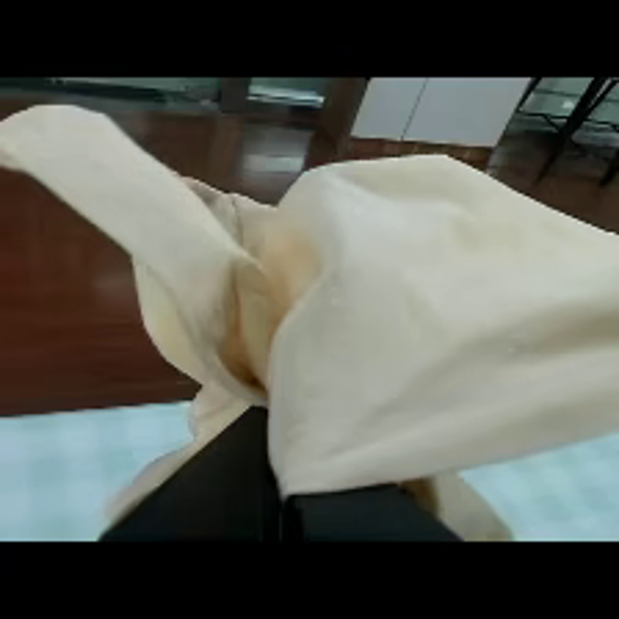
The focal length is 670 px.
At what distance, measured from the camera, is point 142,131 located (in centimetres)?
136.9

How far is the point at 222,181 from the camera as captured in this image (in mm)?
1316
